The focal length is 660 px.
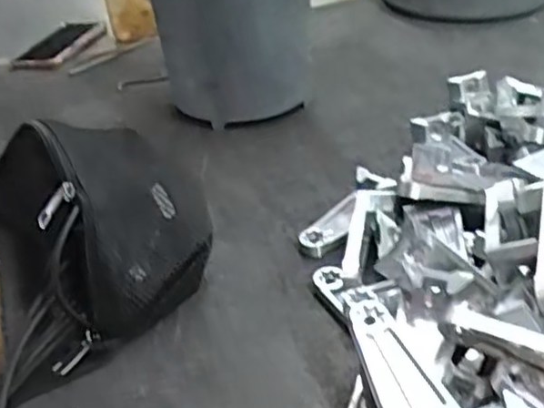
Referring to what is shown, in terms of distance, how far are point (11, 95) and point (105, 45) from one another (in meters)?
0.227

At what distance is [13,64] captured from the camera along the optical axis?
36.99 inches

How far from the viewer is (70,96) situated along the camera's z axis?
0.830 meters

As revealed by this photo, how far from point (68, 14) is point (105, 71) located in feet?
0.866

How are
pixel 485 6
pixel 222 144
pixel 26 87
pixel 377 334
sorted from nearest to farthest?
1. pixel 377 334
2. pixel 222 144
3. pixel 26 87
4. pixel 485 6

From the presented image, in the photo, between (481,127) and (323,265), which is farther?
(481,127)

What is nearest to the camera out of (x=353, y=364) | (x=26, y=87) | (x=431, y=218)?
(x=353, y=364)

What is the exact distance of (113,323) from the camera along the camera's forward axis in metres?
0.458

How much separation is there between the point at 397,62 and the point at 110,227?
0.529 m

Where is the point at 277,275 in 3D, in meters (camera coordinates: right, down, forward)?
(0.004, 0.057, 0.519)

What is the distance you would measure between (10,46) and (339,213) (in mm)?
661

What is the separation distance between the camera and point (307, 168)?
2.118 ft

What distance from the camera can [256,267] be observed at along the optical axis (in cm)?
53.1

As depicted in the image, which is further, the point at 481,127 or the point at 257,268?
the point at 481,127

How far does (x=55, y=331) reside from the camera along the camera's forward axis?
1.487 ft

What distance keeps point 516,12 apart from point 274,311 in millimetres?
695

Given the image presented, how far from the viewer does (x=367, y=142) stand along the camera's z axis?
676 mm

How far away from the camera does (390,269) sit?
438 mm

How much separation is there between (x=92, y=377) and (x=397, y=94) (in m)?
0.505

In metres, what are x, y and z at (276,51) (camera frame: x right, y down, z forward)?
(0.005, -0.166, 0.720)

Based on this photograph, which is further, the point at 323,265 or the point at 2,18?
the point at 2,18

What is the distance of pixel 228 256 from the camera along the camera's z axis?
549mm

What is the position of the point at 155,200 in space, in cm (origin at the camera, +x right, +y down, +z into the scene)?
(-8.5, -0.2, 48.2)
